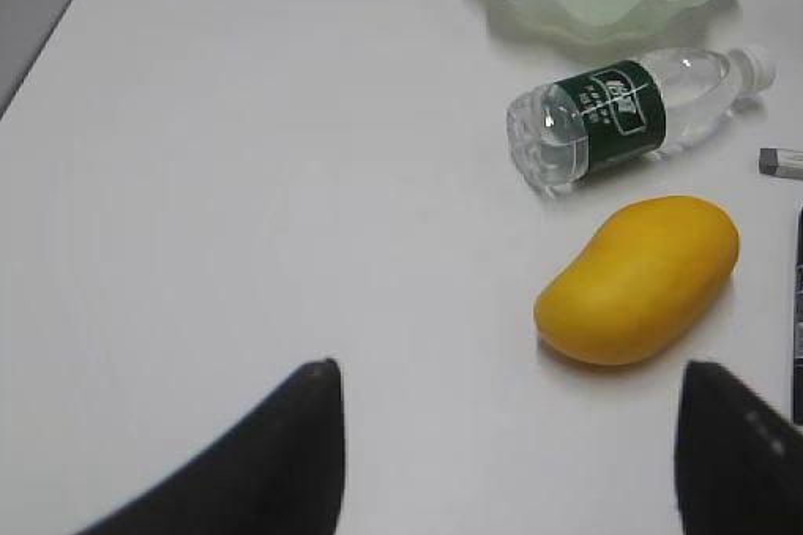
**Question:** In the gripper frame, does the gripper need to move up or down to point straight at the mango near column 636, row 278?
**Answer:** In the gripper frame, the vertical direction toward the mango near column 636, row 278 is down.

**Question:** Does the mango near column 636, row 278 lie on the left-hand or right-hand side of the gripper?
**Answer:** Compared with the jaws, the mango near column 636, row 278 is off to the right.

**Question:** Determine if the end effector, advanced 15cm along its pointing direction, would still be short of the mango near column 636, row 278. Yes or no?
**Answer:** Yes

